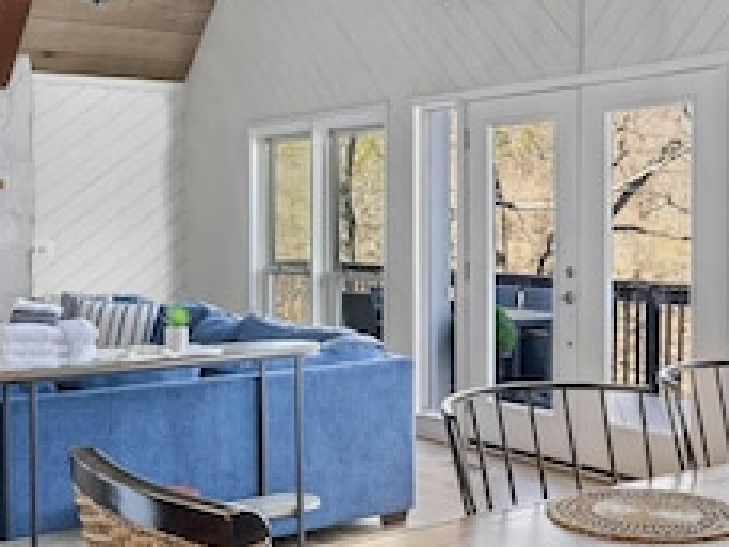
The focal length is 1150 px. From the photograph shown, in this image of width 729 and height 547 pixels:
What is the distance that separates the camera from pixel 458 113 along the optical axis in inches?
246

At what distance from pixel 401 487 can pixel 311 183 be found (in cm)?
322

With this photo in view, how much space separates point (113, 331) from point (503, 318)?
221cm

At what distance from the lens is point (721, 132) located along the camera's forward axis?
4.92 m

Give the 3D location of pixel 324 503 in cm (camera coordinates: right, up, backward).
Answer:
(-15, -89, -451)

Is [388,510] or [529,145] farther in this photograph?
[529,145]

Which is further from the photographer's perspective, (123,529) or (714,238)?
(714,238)

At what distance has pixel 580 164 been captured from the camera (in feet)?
18.4

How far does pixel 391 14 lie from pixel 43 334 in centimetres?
355

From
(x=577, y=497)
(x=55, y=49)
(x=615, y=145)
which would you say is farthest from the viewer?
(x=55, y=49)

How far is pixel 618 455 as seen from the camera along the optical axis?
17.8ft

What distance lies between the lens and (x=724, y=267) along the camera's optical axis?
4.95 m

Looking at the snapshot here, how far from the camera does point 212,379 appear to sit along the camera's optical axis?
13.7ft

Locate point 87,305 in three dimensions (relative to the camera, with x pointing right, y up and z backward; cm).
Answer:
(-163, -18, -690)

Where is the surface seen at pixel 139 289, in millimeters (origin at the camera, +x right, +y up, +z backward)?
(-1729, -116, -8948)

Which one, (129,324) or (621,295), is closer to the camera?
(621,295)

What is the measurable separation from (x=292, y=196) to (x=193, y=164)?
1.33 meters

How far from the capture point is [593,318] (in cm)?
556

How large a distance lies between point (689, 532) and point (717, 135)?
331 centimetres

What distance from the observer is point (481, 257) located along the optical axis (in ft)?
20.4

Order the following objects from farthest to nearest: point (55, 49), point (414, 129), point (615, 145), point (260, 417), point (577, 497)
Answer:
1. point (55, 49)
2. point (414, 129)
3. point (615, 145)
4. point (260, 417)
5. point (577, 497)

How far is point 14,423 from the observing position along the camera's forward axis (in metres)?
3.75

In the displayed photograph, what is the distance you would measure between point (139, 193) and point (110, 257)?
1.78 ft
